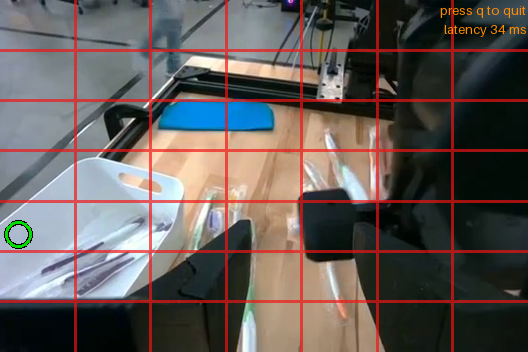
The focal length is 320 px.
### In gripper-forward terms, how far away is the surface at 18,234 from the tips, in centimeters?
16.3 cm or so.

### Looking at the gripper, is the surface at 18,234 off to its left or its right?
Left, no doubt.

